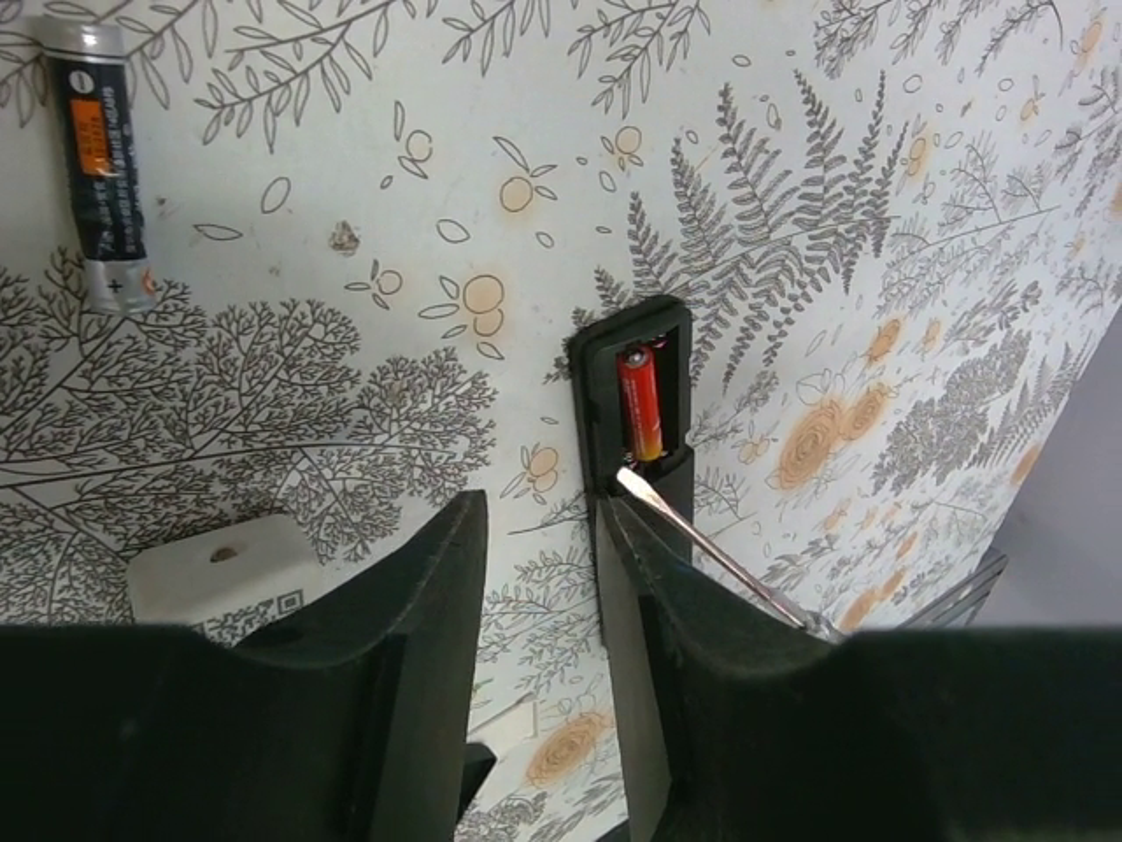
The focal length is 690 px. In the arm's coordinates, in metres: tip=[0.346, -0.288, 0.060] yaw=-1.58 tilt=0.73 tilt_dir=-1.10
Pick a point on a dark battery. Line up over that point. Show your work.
Dark battery: pixel (88, 60)
Spot straight below the gripper: (444, 431)
Offset right in the picture ≈ -0.056 m
Offset up in the picture ≈ 0.087 m
Picture right, in the arm's axes = (cos(yaw), sin(yaw)) = (cos(-1.58), sin(-1.58)) = (-0.009, -1.000)
Picture up, in the arm's axes = (-sin(yaw), cos(yaw)) = (1.000, -0.009)
Move = offset right × picture right + offset up × picture up = -0.056 × (-0.009, -1.000) + 0.087 × (1.000, -0.009) = (0.088, 0.055) m
Goal = tip + move = (0.346, -0.288) + (0.088, 0.055) = (0.434, -0.233) m
Distance to move = √(0.088² + 0.055²) = 0.104 m
Lined up before the move (within 0.02 m)? 0.104 ≥ 0.02, so no
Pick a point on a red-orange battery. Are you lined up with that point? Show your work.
Red-orange battery: pixel (637, 363)
Spot straight below the gripper: (444, 431)
Offset right in the picture ≈ 0.053 m
Offset up in the picture ≈ 0.008 m
Picture right, in the arm's axes = (cos(yaw), sin(yaw)) = (cos(-1.58), sin(-1.58)) = (-0.009, -1.000)
Picture up, in the arm's axes = (-sin(yaw), cos(yaw)) = (1.000, -0.009)
Move = offset right × picture right + offset up × picture up = 0.053 × (-0.009, -1.000) + 0.008 × (1.000, -0.009) = (0.008, -0.053) m
Goal = tip + move = (0.346, -0.288) + (0.008, -0.053) = (0.354, -0.341) m
Distance to move = √(0.008² + (-0.053)²) = 0.054 m
Lined up (within 0.02 m)? 0.054 ≥ 0.02, so no
